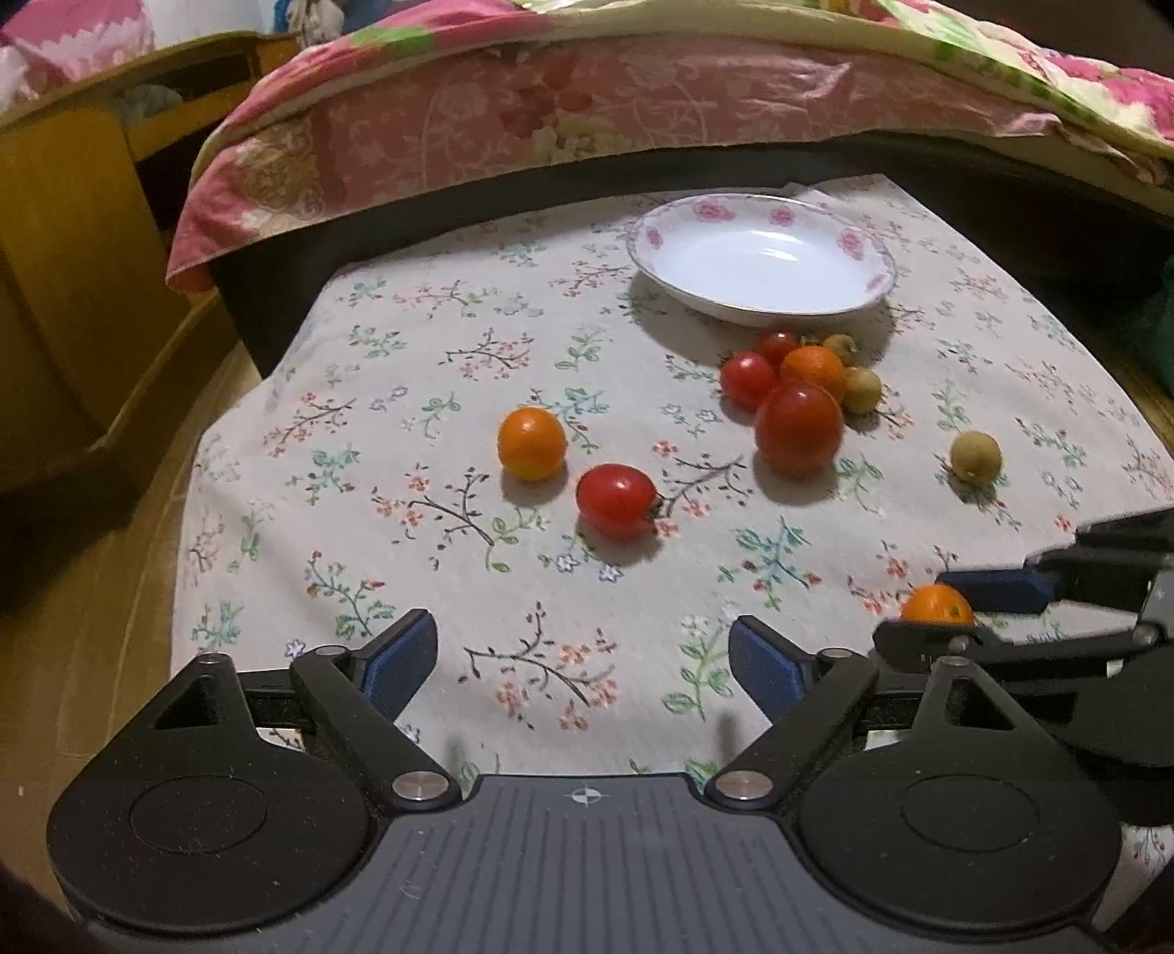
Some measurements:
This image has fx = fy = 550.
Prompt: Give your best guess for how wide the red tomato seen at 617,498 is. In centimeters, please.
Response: Around 3.4 cm across.

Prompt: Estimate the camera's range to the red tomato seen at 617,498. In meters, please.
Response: It's roughly 0.215 m from the lens.

